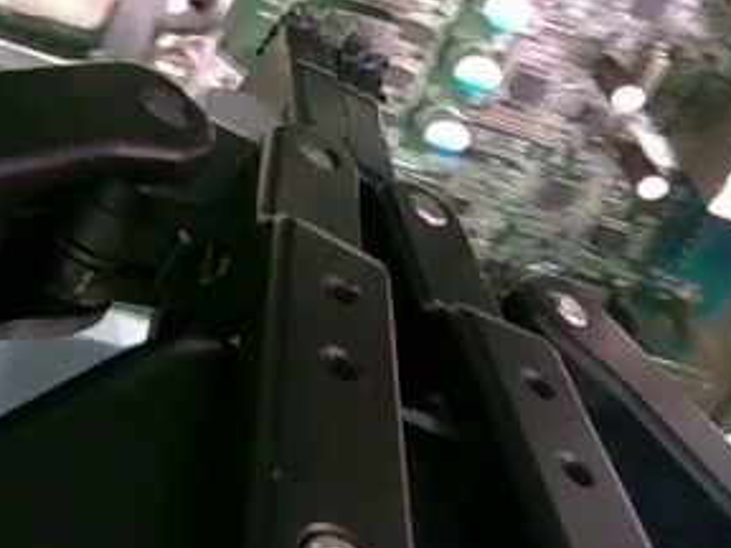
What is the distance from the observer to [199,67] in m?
0.198

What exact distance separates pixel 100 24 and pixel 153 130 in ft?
0.308

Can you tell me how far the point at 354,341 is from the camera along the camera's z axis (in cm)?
8.7

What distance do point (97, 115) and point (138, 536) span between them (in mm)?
48

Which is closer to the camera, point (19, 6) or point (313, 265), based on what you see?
point (313, 265)

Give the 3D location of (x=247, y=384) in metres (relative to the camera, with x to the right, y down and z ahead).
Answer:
(-0.009, 0.008, 0.080)

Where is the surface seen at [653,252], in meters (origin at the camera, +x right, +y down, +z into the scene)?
(0.063, -0.005, 0.235)

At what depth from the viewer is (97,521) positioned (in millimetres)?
68

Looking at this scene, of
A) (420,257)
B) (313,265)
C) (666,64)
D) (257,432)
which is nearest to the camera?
(257,432)

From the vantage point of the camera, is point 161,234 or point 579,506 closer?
point 579,506

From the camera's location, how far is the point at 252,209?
10.4 centimetres

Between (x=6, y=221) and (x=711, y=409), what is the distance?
0.566ft

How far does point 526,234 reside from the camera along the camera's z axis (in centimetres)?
23.1

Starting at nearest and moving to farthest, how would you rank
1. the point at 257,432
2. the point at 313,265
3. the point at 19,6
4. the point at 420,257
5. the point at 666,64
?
the point at 257,432 < the point at 313,265 < the point at 420,257 < the point at 19,6 < the point at 666,64

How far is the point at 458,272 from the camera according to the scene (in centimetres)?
11.5

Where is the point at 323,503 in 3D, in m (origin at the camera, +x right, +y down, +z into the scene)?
(-0.003, 0.015, 0.069)

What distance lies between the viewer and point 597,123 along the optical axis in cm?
21.5

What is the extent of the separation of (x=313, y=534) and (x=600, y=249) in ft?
0.585

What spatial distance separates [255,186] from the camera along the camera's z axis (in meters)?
0.111

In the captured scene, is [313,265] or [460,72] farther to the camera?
[460,72]

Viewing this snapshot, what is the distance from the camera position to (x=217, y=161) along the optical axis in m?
0.115

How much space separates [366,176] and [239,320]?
1.59 inches

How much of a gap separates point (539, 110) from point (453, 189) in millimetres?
25
